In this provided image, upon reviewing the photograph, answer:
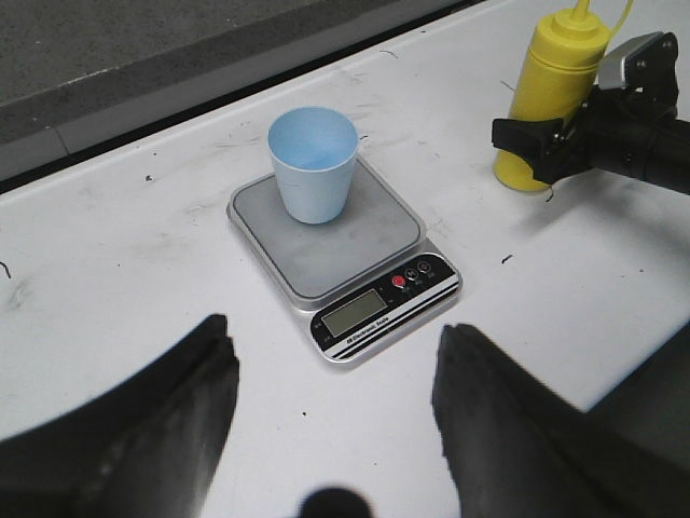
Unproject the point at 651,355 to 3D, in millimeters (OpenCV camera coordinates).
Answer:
(260, 102, 453)

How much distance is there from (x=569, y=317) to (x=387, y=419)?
0.620 feet

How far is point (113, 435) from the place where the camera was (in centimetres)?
7.0

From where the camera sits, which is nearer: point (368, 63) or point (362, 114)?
point (362, 114)

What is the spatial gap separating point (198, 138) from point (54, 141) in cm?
14.2

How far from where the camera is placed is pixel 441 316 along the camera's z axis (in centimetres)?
46.7

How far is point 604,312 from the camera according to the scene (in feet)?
1.559

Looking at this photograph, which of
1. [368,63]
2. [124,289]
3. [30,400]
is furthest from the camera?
[368,63]

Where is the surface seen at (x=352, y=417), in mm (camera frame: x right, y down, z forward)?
(5, 141, 412)

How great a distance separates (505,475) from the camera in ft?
0.280

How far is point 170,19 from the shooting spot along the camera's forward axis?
562 millimetres

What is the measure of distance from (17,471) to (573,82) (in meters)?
0.468

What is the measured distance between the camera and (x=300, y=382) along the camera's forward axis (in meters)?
0.427

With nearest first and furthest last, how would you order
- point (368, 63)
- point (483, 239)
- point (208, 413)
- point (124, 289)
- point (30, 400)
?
1. point (208, 413)
2. point (30, 400)
3. point (124, 289)
4. point (483, 239)
5. point (368, 63)

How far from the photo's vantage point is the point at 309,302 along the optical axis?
43.4 centimetres

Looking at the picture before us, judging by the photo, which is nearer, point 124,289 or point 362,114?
point 124,289

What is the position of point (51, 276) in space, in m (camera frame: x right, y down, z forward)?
(-0.266, 0.038, 0.481)

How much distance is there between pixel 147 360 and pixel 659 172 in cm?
44.0

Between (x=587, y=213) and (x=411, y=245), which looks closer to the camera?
(x=411, y=245)

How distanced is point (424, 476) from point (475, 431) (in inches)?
12.78

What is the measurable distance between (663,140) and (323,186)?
0.269 m

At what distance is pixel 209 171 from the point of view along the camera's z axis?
1.850 feet

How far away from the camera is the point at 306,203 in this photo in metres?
0.445
